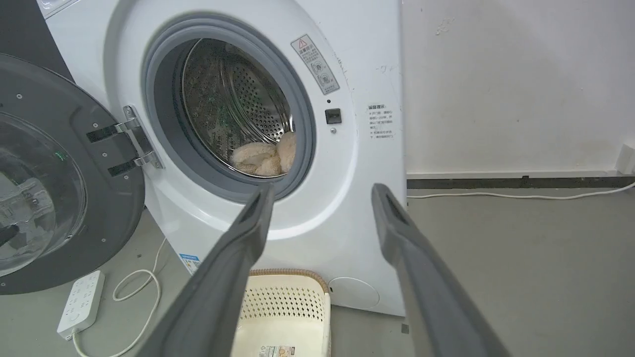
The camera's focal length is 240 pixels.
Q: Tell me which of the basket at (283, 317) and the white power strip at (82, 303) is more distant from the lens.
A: the white power strip
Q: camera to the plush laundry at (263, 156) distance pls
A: 60.4 centimeters
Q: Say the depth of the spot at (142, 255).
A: 97.5 centimeters
